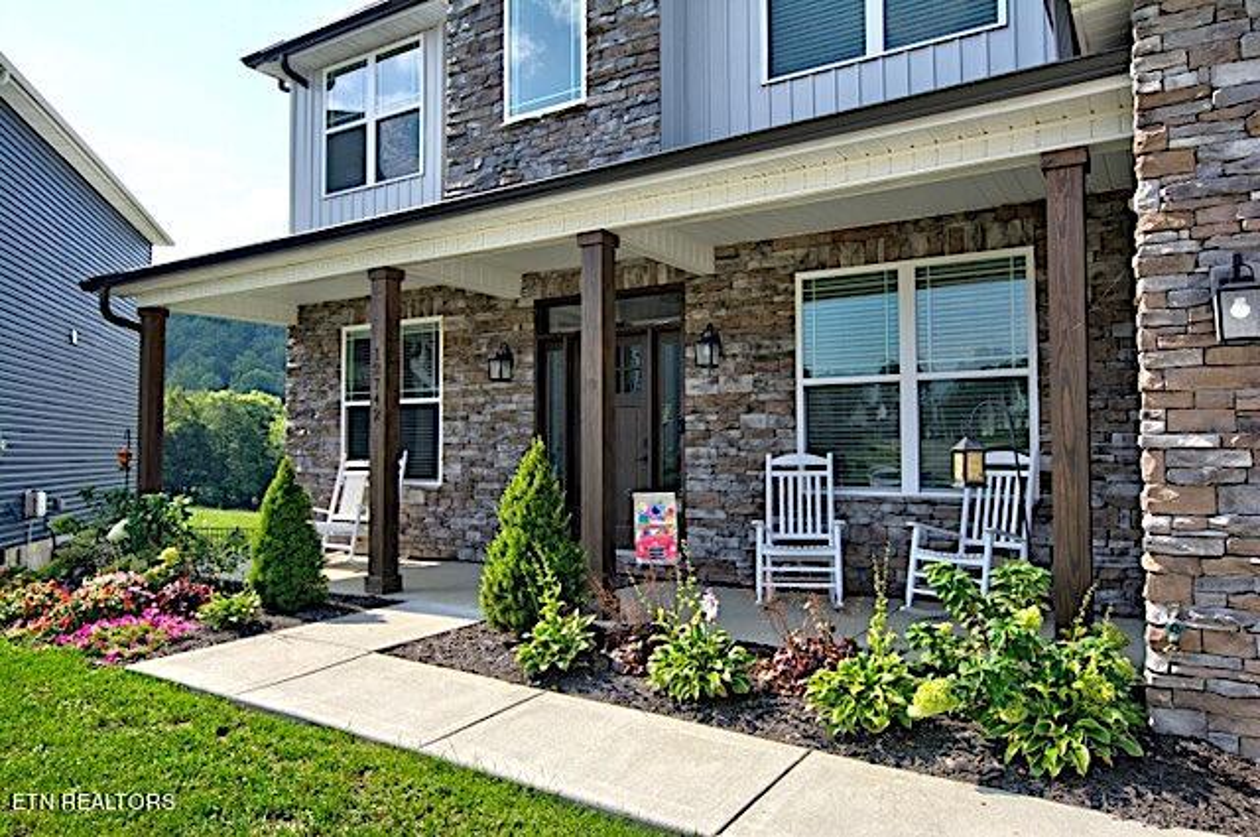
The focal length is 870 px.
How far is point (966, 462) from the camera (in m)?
4.668
